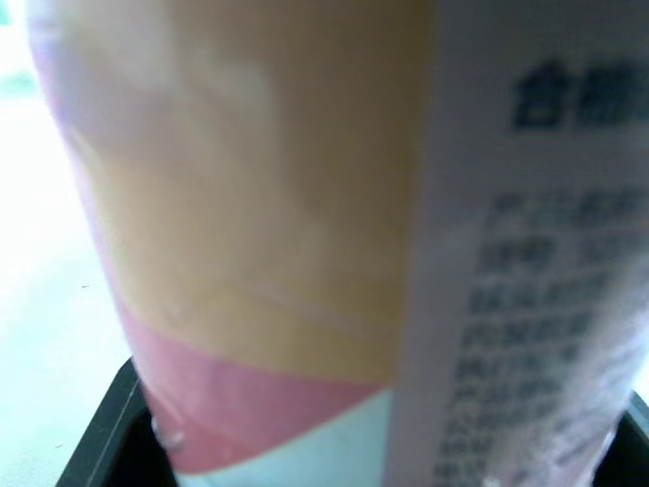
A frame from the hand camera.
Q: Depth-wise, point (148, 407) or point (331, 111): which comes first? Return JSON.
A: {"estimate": "point (331, 111)"}
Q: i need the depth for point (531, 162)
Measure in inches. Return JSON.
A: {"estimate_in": 1.8}
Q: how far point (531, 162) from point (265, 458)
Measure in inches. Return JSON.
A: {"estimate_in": 2.2}
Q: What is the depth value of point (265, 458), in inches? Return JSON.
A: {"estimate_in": 2.4}
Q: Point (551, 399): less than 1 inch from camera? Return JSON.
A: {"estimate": false}
